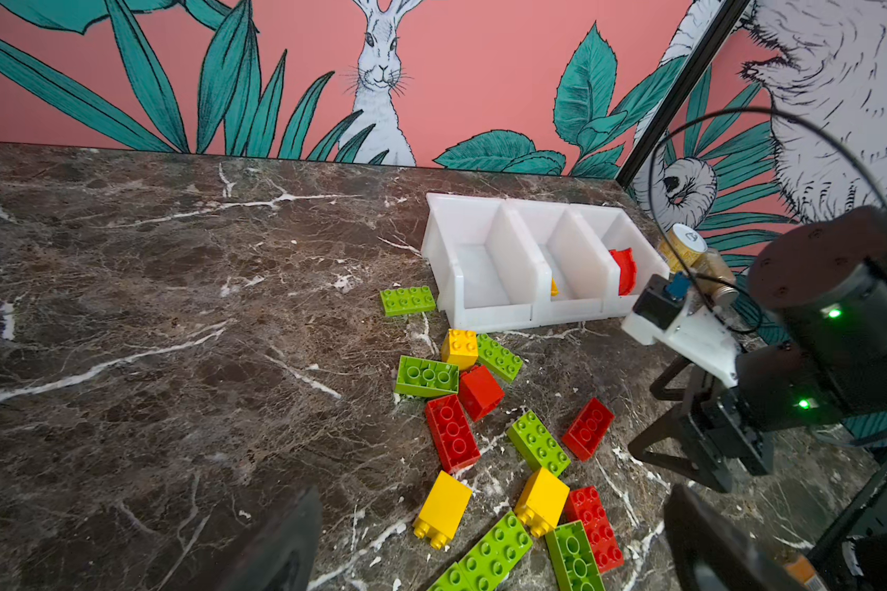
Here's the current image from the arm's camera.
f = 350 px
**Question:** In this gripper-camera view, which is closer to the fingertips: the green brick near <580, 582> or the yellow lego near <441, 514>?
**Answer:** The yellow lego

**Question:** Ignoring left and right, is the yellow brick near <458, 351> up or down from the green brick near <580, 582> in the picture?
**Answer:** Up

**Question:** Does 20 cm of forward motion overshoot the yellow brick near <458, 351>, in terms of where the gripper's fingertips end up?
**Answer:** No

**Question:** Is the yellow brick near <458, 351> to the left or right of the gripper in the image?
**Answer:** Left

